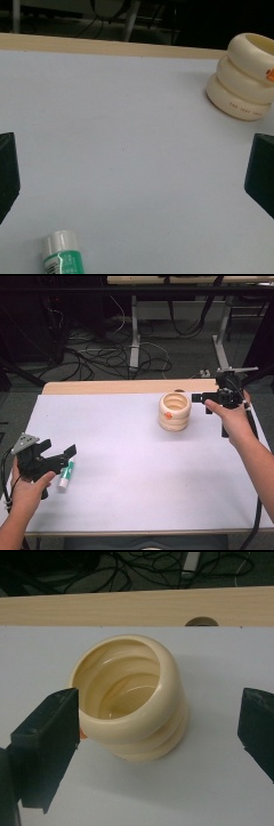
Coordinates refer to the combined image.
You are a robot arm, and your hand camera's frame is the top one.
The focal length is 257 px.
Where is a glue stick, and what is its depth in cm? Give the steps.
Pixel: (63, 260)
Opposite edges: (44, 258), (81, 256)
Size in pixels = sqrt((81 - 44)^2 + (258 - 256)^2) = 37 px
Physical size: about 2.3 cm
Depth = focal length * physical size / size in pixels = 257 * 2.3 / 37 = 16.0 cm
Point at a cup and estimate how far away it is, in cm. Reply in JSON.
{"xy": [255, 75], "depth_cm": 33.7}
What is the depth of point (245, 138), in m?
0.357
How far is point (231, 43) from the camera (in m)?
0.356
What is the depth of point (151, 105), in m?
0.353
